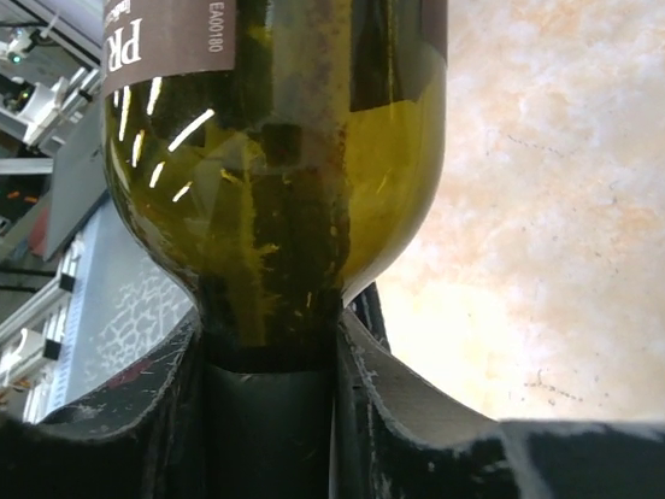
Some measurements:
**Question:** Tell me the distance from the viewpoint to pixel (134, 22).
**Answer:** 96 mm

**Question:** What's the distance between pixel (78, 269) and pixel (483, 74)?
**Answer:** 692 mm

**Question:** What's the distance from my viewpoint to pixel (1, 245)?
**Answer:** 3336 mm

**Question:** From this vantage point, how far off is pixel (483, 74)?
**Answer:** 446 mm

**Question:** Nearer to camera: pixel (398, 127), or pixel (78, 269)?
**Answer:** Pixel (398, 127)

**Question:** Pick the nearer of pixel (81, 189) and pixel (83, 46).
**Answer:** Pixel (83, 46)

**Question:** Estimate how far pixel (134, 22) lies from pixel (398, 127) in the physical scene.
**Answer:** 55 mm

